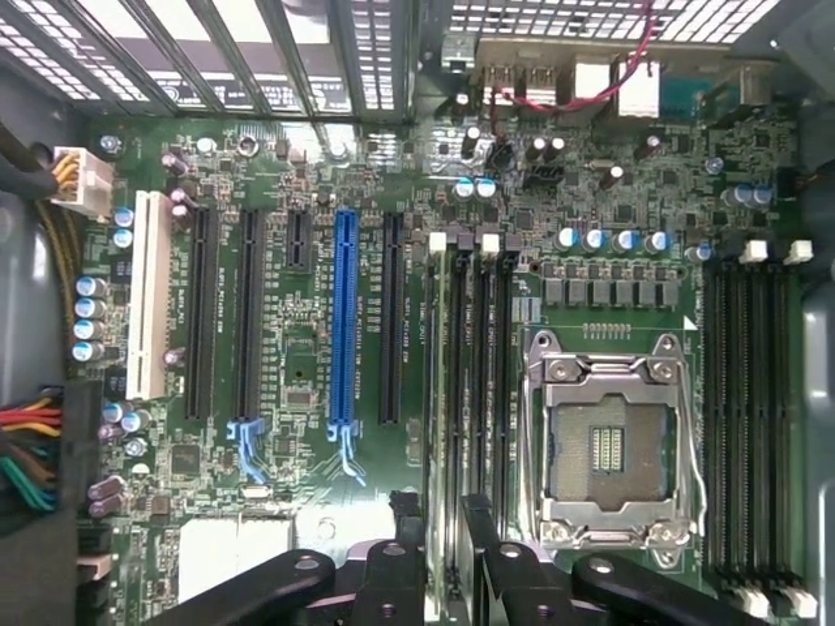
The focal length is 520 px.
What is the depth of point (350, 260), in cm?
22.2
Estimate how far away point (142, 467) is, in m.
0.221
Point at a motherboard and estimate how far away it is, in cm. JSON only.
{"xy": [564, 378], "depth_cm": 22.3}
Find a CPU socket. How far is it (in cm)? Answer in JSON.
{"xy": [607, 455], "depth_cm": 22.6}
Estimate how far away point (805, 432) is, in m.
0.231
